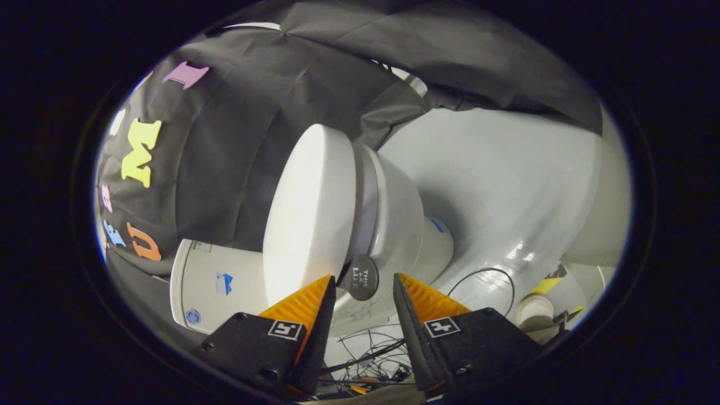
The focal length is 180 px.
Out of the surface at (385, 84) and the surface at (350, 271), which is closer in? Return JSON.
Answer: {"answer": "surface at (350, 271)"}
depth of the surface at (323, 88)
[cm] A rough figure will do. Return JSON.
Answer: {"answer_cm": 60}
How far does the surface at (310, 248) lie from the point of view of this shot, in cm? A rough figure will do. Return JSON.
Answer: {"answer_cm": 16}
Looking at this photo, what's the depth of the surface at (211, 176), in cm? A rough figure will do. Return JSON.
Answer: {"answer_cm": 62}
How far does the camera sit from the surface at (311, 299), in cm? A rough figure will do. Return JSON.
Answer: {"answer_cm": 11}
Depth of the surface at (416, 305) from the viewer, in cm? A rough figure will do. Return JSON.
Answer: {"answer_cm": 10}
